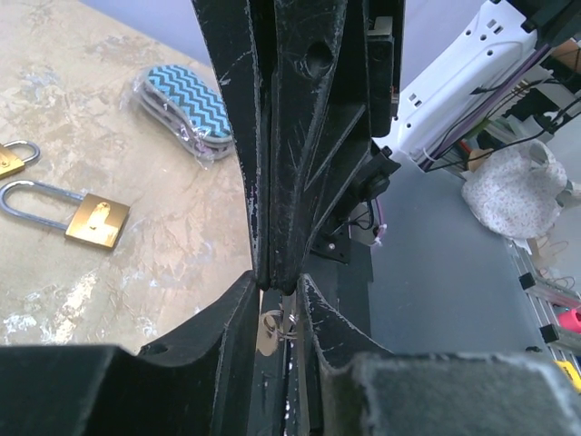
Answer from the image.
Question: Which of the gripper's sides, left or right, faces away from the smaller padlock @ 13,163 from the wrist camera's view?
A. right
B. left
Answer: A

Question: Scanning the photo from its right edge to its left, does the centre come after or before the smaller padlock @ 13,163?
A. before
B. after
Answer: A

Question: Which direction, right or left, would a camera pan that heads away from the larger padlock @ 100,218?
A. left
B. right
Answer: B

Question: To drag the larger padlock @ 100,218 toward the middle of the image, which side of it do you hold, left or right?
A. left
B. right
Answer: B

